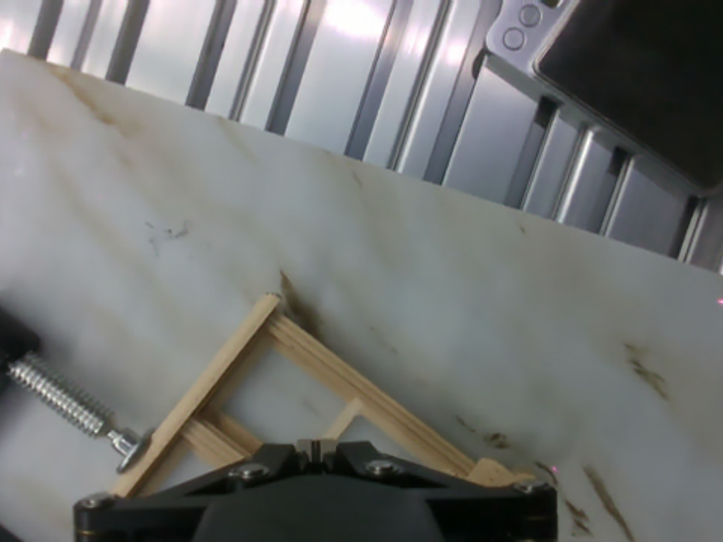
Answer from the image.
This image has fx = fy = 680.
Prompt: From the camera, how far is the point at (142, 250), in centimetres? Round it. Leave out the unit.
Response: 32

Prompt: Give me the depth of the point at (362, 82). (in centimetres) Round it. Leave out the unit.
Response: 33

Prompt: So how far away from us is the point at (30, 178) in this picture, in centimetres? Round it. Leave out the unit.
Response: 32

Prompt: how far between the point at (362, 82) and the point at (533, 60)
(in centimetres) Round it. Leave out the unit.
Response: 8

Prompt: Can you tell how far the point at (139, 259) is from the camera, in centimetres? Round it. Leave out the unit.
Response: 32

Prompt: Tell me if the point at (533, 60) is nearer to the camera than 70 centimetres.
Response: yep

